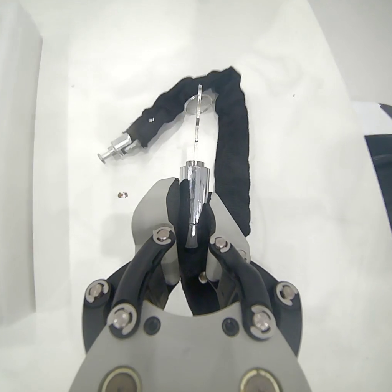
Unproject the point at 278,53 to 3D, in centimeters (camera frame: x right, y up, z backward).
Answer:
(10.7, 18.3, -23.0)

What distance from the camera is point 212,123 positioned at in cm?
19.9

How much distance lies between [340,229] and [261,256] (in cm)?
9.5

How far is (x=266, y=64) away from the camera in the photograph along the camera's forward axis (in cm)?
22.4

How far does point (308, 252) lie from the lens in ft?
0.60

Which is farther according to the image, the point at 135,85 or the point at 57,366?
the point at 135,85

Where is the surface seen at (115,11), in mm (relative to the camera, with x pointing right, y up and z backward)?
(-102, 234, -215)

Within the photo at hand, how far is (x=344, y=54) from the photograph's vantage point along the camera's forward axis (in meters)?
1.07

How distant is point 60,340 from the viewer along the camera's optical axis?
142 mm

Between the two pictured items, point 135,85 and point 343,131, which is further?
point 343,131

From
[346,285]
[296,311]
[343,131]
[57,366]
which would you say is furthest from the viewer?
[343,131]

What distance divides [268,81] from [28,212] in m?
0.29

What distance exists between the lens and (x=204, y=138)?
0.19 metres

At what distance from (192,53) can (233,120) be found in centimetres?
10.9

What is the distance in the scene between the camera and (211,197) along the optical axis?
12.1 cm

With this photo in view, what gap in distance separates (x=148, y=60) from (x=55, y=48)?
109 millimetres

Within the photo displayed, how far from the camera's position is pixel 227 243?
0.279 ft

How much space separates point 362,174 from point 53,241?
1.098 ft

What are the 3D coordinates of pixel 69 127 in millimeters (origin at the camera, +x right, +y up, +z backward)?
(-128, 70, -179)

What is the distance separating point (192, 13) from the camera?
227 millimetres

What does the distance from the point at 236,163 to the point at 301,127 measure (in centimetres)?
10.3

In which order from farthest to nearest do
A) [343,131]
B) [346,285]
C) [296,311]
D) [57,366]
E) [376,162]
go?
[376,162] → [343,131] → [346,285] → [57,366] → [296,311]
